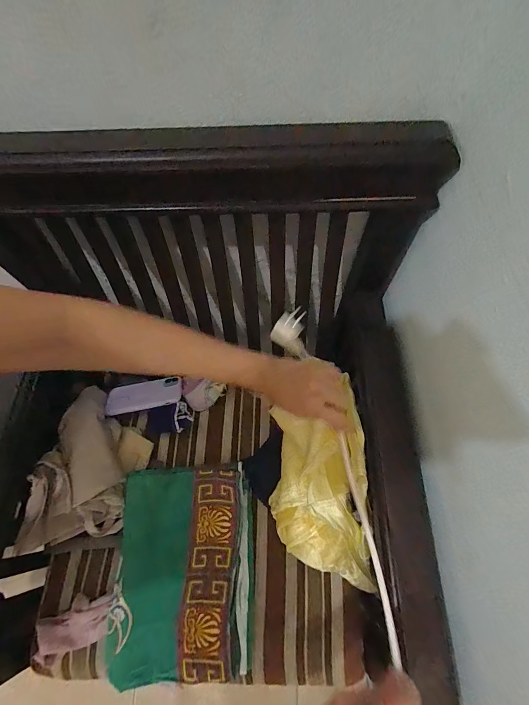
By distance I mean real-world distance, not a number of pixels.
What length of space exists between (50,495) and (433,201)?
2.266 feet

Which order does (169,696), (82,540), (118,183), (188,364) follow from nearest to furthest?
(188,364)
(118,183)
(82,540)
(169,696)

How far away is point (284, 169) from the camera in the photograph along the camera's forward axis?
1.196ft

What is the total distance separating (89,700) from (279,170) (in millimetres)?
1368

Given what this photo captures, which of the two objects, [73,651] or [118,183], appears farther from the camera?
[73,651]

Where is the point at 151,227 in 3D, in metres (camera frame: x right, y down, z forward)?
(-0.157, -0.174, 0.452)

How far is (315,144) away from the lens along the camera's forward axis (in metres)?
0.352

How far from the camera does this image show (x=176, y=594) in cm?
50.6

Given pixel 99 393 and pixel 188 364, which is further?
pixel 99 393

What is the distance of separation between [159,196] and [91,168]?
0.246 ft

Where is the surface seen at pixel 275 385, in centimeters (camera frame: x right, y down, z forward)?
(1.3, 3.7, 36.4)

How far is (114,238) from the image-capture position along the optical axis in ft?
1.568

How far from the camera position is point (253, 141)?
35.4cm

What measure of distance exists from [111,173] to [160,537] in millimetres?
550

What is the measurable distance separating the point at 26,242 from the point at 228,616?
0.635 meters

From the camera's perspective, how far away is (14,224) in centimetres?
44.0

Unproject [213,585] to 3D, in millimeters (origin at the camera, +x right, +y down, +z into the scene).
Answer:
(-83, 376, 508)

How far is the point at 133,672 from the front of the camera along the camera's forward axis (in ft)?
1.501

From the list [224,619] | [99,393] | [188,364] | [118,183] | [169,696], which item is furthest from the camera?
[169,696]

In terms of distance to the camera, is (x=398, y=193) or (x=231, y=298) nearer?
(x=398, y=193)

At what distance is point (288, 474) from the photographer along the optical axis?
1.710 feet

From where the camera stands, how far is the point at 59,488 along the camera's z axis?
510 millimetres

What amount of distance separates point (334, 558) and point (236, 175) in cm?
55.7
